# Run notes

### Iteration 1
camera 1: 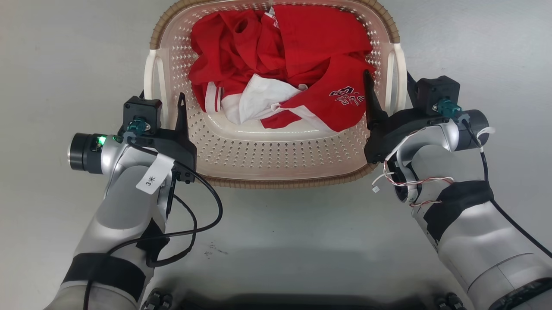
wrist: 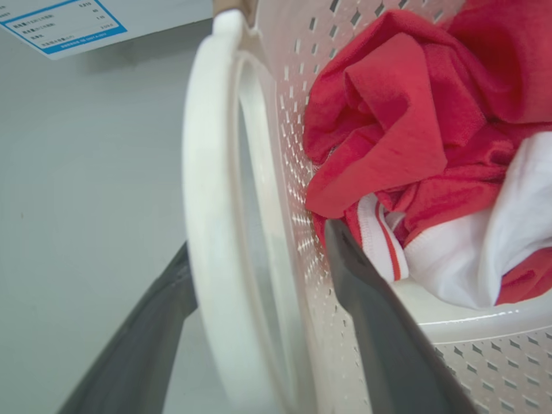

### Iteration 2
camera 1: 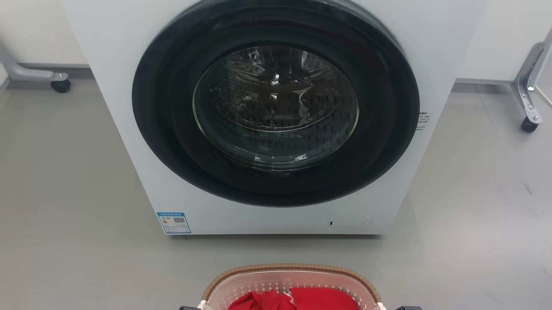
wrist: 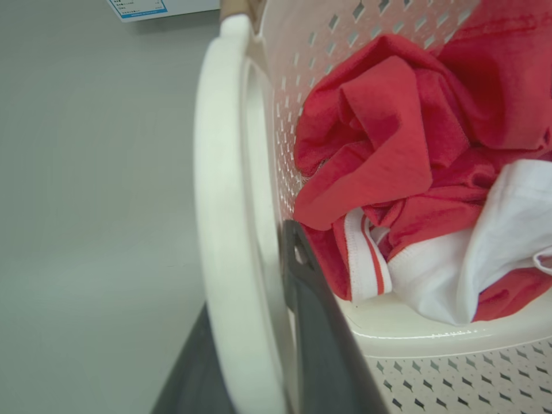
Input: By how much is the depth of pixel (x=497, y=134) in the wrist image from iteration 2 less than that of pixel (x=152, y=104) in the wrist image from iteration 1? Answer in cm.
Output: 12.0 centimetres
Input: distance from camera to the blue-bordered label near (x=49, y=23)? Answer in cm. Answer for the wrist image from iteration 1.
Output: about 19.6 centimetres
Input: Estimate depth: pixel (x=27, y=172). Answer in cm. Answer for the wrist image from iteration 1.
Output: about 26.3 centimetres
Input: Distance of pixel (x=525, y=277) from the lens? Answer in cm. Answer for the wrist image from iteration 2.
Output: about 16.3 centimetres
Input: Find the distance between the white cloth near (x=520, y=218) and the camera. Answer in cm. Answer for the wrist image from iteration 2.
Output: about 13.6 centimetres
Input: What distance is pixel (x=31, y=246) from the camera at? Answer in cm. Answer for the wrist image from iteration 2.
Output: about 37.2 centimetres
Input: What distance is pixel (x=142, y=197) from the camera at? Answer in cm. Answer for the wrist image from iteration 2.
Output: about 38.9 centimetres
